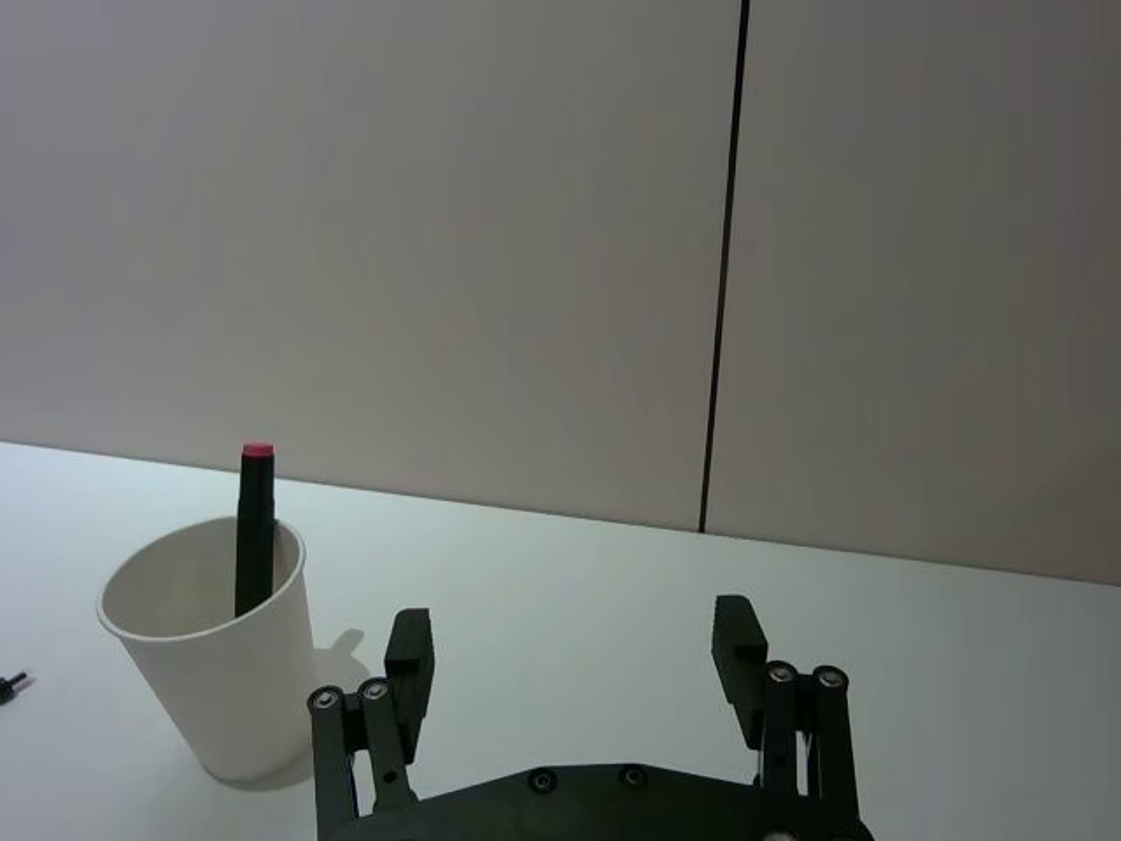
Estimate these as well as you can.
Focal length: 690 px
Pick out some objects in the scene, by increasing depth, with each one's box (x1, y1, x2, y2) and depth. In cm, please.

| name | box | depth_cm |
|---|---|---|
| white paper cup | [96, 517, 317, 781] | 31.5 |
| black marker | [235, 443, 275, 617] | 34.8 |

